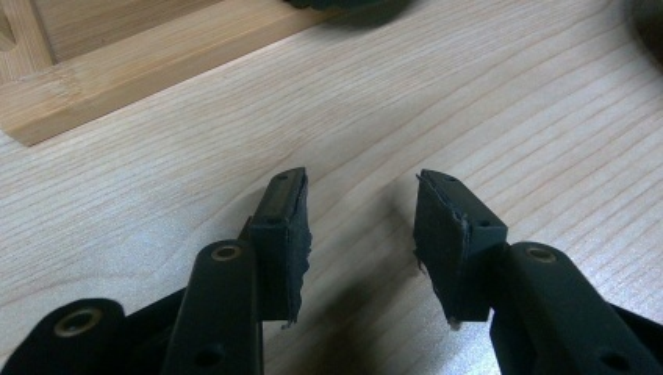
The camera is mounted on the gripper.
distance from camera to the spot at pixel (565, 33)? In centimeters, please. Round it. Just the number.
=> 15
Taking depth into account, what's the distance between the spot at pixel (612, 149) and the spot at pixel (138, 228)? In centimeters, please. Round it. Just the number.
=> 17
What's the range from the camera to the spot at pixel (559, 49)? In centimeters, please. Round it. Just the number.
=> 14
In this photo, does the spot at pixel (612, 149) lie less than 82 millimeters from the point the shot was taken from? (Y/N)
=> N
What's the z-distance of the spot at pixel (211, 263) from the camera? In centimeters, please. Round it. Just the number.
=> 7
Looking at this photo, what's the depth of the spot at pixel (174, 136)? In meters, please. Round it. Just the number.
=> 0.12
